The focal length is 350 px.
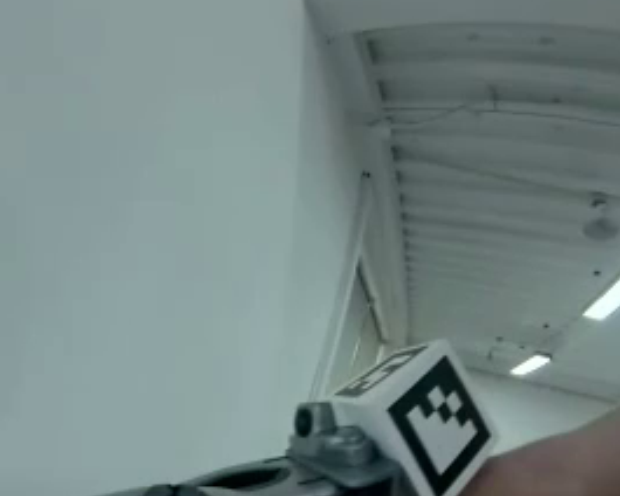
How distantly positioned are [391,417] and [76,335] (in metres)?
0.48

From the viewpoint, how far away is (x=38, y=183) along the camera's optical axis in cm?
37.7

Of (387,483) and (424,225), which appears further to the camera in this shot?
(424,225)

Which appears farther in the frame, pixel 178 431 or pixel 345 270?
pixel 345 270

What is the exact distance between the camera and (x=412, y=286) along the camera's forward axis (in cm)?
382.5

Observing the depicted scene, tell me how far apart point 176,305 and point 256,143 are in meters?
0.49

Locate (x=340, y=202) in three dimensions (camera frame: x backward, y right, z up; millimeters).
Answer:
(-1747, 144, 213)

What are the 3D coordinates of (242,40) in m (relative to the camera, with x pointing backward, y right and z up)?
(-0.854, -0.137, 0.525)

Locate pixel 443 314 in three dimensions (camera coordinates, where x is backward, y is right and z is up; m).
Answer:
(-4.264, 1.577, -0.728)

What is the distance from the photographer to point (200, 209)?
724 millimetres

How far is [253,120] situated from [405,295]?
3449 mm

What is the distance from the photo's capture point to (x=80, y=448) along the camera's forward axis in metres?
0.43

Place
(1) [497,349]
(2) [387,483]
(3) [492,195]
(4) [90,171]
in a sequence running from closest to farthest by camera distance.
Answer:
(2) [387,483] < (4) [90,171] < (3) [492,195] < (1) [497,349]

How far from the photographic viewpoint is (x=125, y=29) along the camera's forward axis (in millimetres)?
507

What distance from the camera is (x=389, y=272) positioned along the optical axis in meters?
3.28

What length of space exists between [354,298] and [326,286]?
1430 mm

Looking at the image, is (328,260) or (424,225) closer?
(328,260)

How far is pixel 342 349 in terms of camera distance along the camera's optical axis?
2.90 meters

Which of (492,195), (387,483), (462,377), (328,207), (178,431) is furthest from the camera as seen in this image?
(492,195)

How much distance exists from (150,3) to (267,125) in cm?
47.9

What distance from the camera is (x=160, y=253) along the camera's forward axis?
24.14 inches

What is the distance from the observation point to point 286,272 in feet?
3.93

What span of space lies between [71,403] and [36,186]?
342 millimetres
